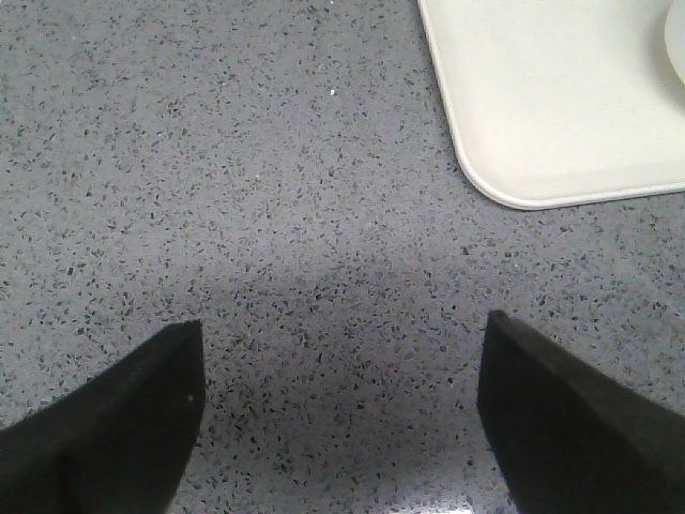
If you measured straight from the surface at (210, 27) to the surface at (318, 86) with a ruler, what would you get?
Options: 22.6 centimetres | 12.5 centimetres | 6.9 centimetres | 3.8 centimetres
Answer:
6.9 centimetres
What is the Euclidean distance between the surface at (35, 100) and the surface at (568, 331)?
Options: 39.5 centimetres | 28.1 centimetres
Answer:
28.1 centimetres
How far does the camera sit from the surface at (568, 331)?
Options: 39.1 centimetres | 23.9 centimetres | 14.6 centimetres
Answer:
23.9 centimetres
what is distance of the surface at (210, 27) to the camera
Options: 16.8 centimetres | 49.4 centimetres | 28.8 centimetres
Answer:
28.8 centimetres
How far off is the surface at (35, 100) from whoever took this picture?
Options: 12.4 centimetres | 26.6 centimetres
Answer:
26.6 centimetres
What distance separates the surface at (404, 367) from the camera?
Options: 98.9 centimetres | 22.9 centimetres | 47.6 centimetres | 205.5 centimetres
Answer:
22.9 centimetres
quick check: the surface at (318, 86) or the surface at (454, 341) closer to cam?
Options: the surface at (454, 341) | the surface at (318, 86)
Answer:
the surface at (454, 341)
